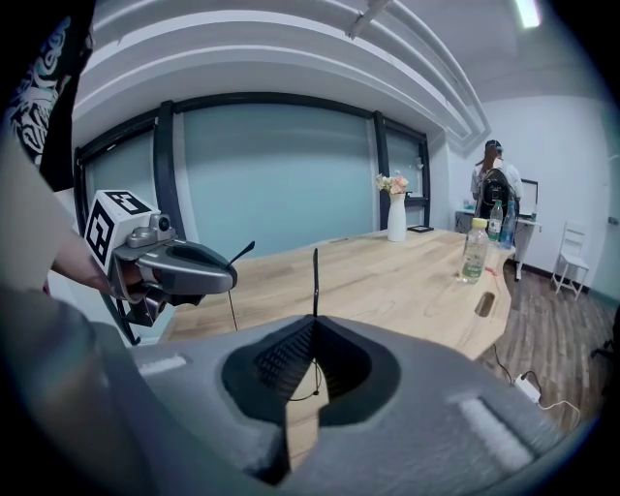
The spot at (398, 242) sits 67.2 centimeters from the camera.
In camera coordinates, the spot at (273, 126) has a depth of 85.1 centimeters.
From where the picture was taken, the spot at (431, 243) is about 59.9 centimeters away.
The image puts the spot at (419, 307) at a depth of 26.3 centimeters.
The spot at (444, 193) has a depth from the camera of 136.3 centimeters.
Measured point to point, the spot at (431, 243) and the spot at (273, 126) are 122.2 centimeters apart.
From where the picture was taken, the spot at (357, 294) is about 34.6 centimeters away.
Measured point to point, the spot at (353, 256) and the spot at (357, 294) are 25.5 centimeters apart.
